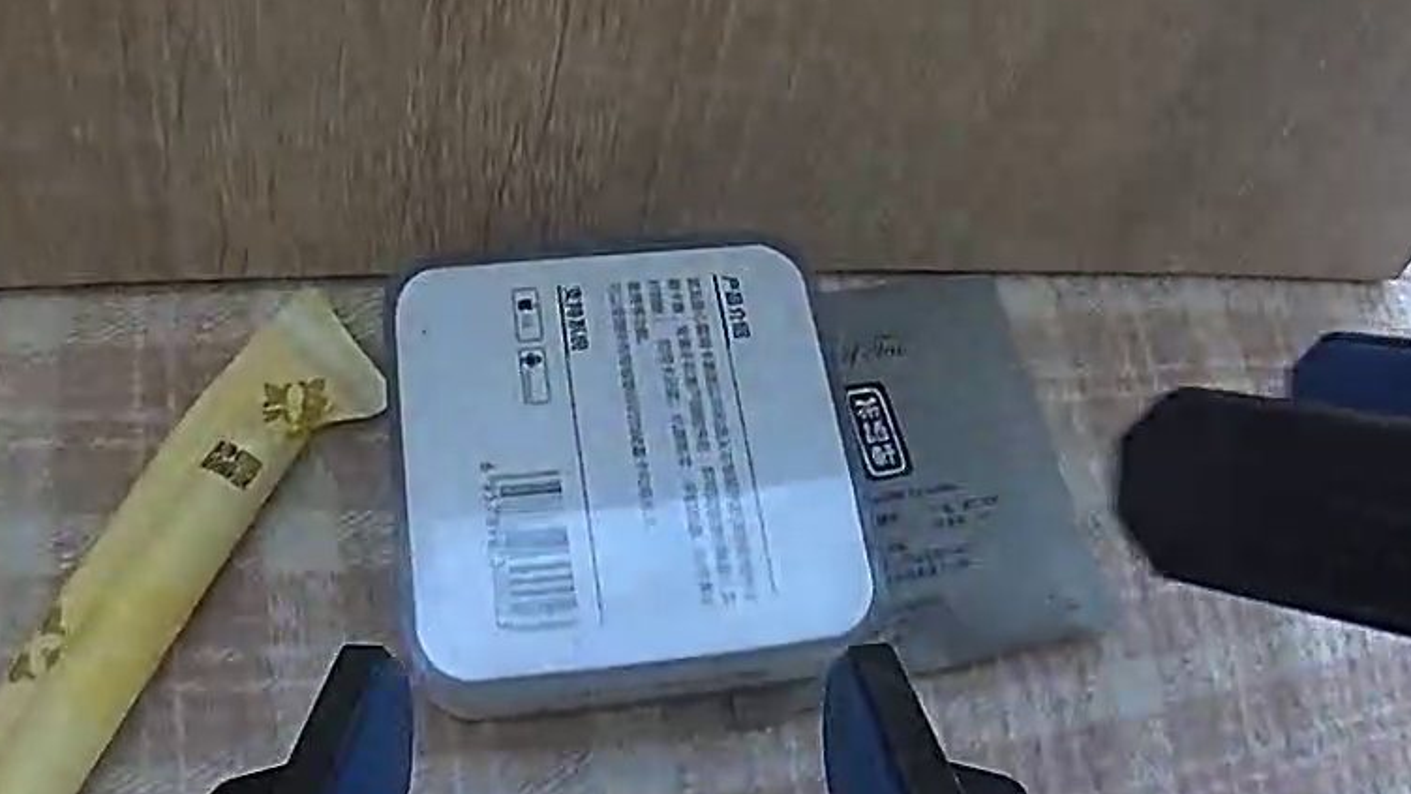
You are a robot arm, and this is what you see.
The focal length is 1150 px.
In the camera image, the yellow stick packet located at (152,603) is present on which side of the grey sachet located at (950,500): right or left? left
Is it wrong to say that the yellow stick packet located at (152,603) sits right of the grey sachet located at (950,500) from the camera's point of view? yes
